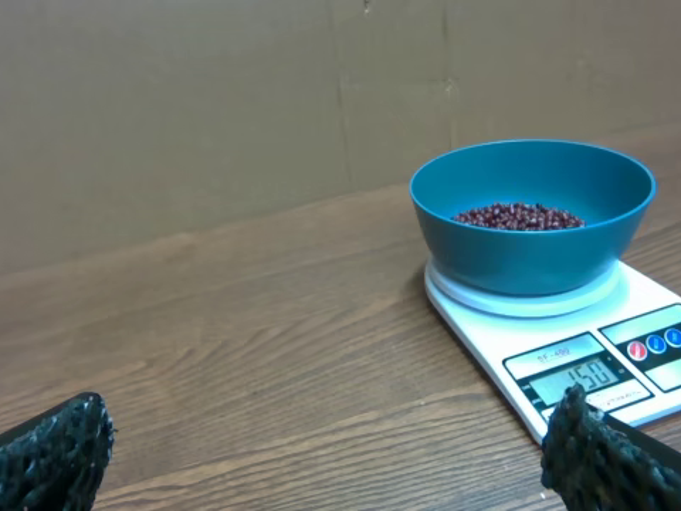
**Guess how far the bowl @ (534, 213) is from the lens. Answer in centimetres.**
37.7 cm

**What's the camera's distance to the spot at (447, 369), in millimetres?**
327 mm

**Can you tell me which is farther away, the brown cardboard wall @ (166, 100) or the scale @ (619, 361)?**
The brown cardboard wall

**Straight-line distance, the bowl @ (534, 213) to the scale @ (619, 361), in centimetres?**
13.6 cm

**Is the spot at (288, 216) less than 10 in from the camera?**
No

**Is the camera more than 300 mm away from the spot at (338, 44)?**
Yes

